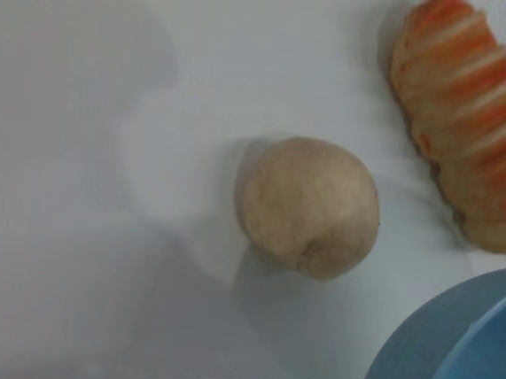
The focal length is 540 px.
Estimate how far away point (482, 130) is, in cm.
26.0
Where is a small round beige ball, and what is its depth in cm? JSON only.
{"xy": [309, 204], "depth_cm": 22.1}
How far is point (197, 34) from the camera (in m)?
0.26
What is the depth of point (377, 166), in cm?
28.4
